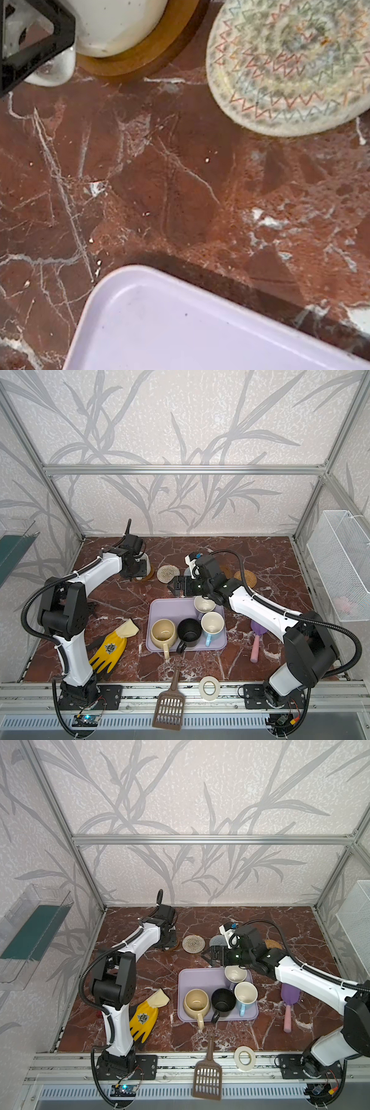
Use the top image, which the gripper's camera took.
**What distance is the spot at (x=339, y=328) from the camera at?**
25.0 centimetres.

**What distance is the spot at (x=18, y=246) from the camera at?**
34.8 centimetres.

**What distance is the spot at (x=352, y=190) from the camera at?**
26.6 centimetres.

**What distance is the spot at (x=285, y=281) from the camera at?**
26.6 centimetres.

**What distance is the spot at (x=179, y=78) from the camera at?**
32.7 centimetres.

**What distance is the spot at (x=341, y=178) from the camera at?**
26.9 centimetres.

